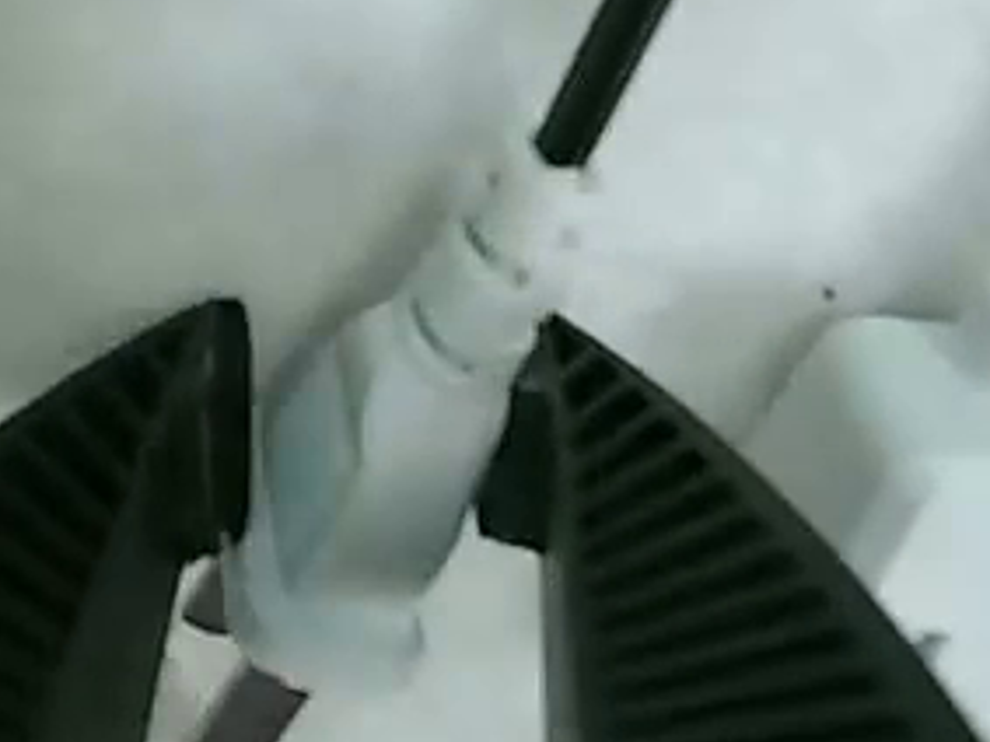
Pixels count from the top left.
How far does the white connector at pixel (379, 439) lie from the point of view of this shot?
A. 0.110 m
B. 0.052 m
A
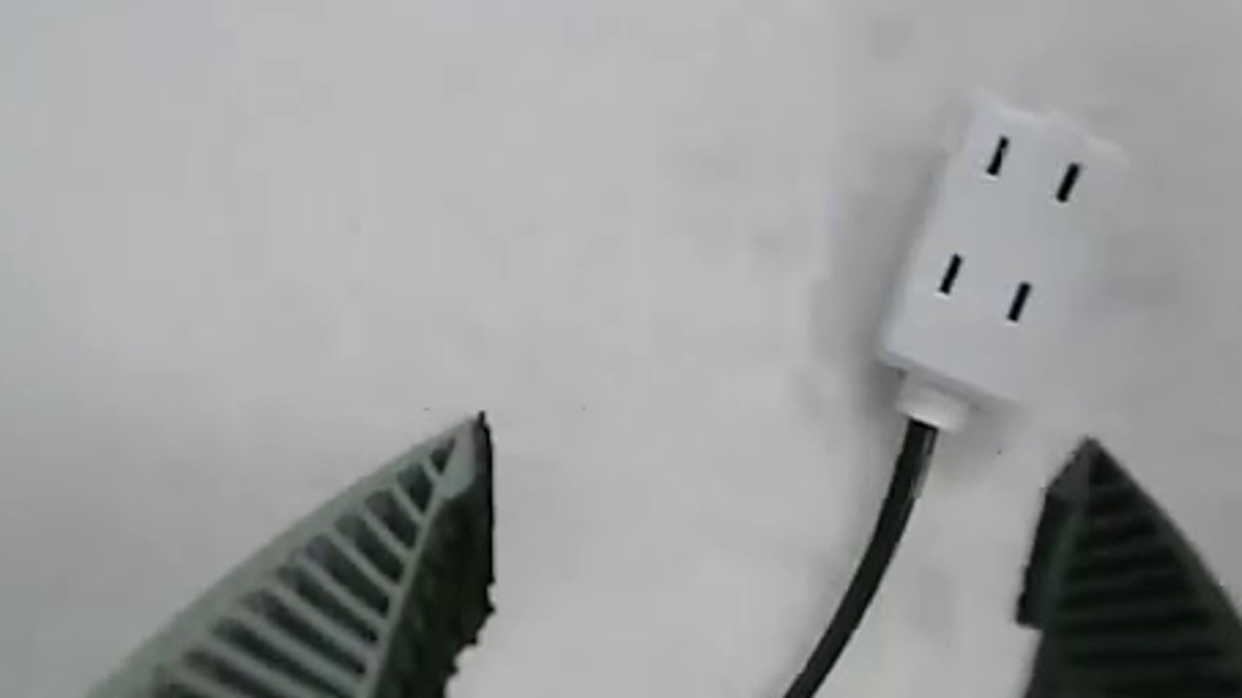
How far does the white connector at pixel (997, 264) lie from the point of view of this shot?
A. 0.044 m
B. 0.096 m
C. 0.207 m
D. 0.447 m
C
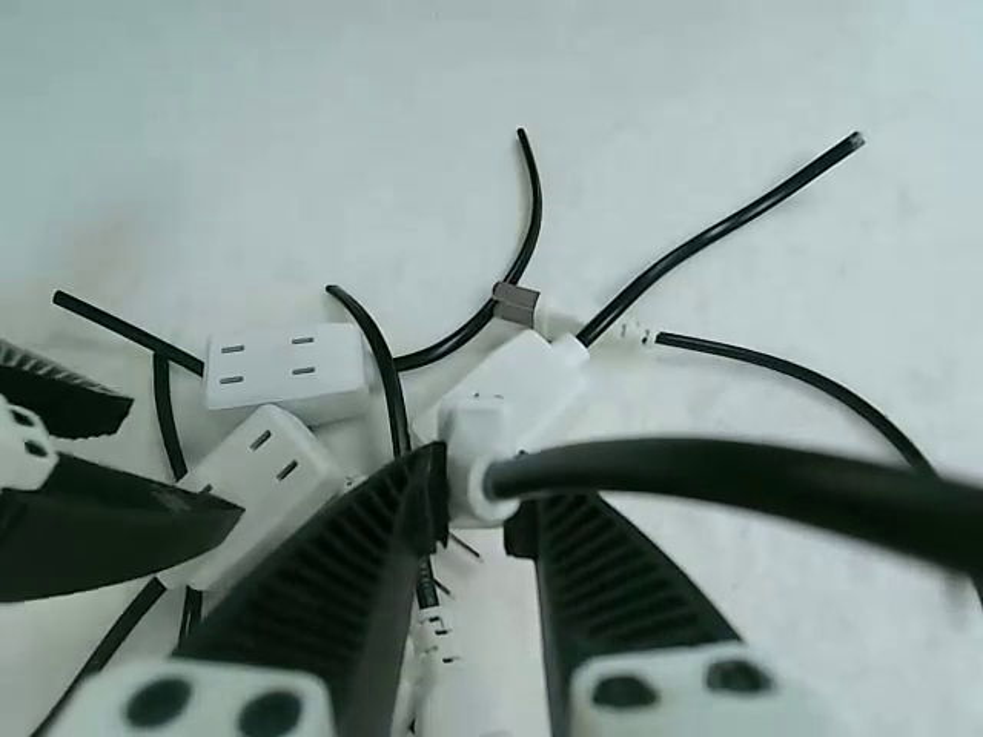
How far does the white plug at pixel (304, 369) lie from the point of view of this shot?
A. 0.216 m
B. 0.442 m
A
